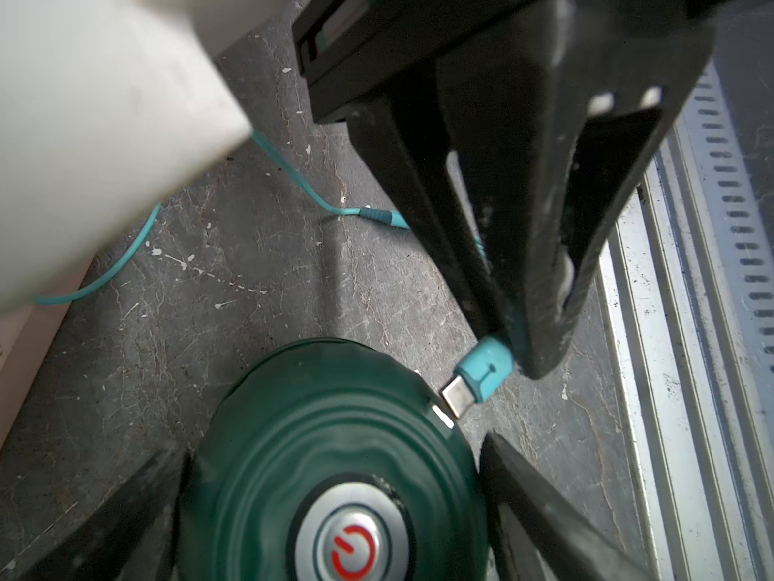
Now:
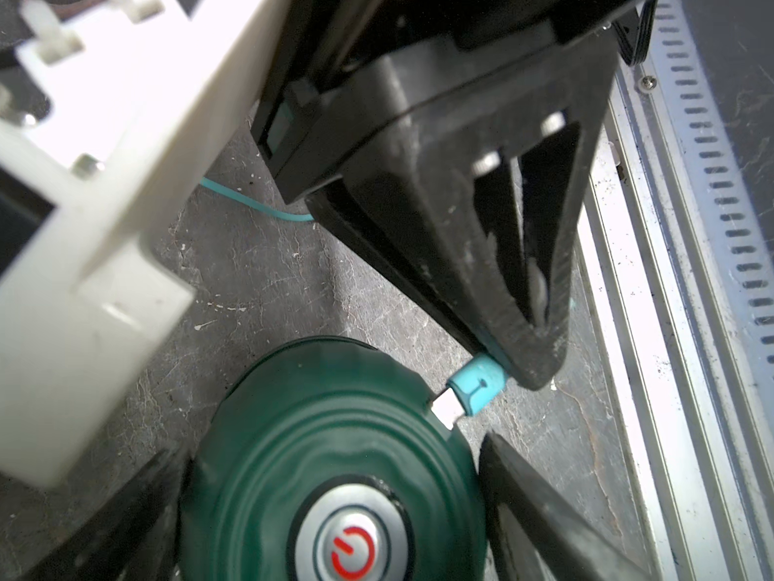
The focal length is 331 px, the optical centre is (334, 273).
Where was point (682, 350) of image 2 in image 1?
[692, 371]
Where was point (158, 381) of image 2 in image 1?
[175, 355]
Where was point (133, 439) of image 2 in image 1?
[145, 410]
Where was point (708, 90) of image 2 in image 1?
[729, 122]
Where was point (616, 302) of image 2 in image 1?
[630, 318]
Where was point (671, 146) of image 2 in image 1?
[691, 172]
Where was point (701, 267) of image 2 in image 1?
[715, 292]
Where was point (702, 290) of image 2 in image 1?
[714, 314]
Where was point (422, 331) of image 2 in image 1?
[439, 330]
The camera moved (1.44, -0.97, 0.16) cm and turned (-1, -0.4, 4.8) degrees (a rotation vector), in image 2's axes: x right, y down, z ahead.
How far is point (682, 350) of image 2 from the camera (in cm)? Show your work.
Same point in image 1: (692, 371)
Lens distortion: small
With the camera's turn undone = (692, 371) rotated by (1, 0.4, -4.8) degrees = (702, 335)
Parallax in x = 702 - 682 = 20 px
Pixels from centre = 702 - 334 = 368 px
Depth = (focal length × move right - pixels from centre × move ahead) / parallax = (331 × 1.44 - 368 × 0.16) / 20 = (476.64 - 58.88) / 20 = 417.76 / 20 = 20.9 cm
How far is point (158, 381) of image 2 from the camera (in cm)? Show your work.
Same point in image 1: (175, 355)
Lens distortion: small
With the camera's turn undone = (175, 355) rotated by (1, 0.4, -4.8) degrees = (186, 361)
Parallax in x = 186 - 158 = 28 px
Pixels from centre = 186 - 334 = -148 px
Depth = (focal length × move right - pixels from centre × move ahead) / parallax = (331 × 1.44 - (-148) × 0.16) / 28 = (476.64 - (-23.68)) / 28 = 500.32 / 28 = 17.9 cm
